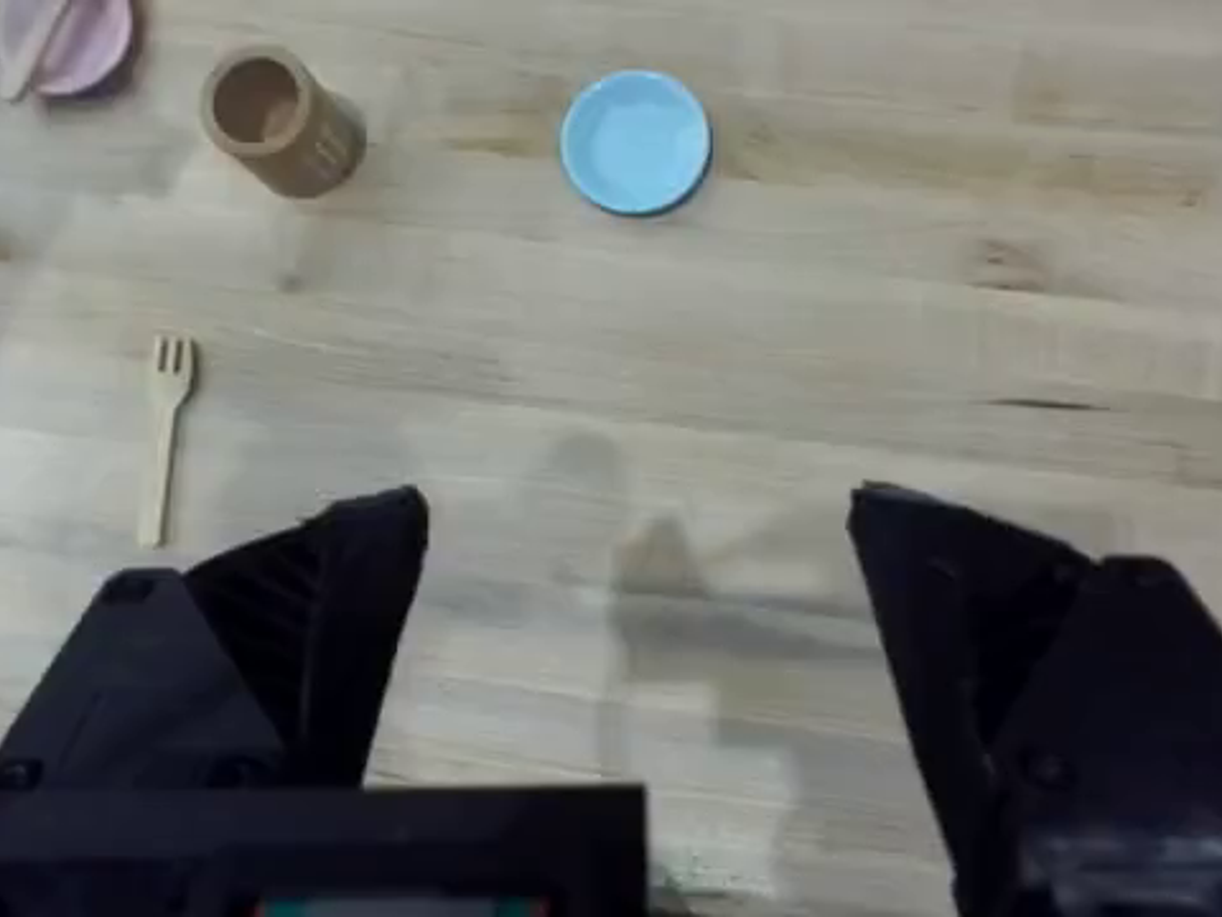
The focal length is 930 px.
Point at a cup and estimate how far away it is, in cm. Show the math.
Position in the image: (278, 123)
Edge pixels: (242, 163), (318, 84)
Size in pixels = sqrt((318 - 242)**2 + (163 - 84)**2) = 110 px
True size ~ 5.4 cm
Depth = focal length * true size / size in pixels = 930 * 5.4 / 110 = 45.7 cm
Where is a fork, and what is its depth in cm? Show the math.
Position in the image: (171, 370)
Edge pixels: (160, 544), (173, 336)
Size in pixels = sqrt((173 - 160)**2 + (544 - 336)**2) = 208 px
True size ~ 11.4 cm
Depth = focal length * true size / size in pixels = 930 * 11.4 / 208 = 51.0 cm
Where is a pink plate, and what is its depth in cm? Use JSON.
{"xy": [87, 49], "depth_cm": 52.6}
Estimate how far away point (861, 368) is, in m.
0.487
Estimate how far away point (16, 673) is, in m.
0.498
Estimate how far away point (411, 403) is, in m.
0.500
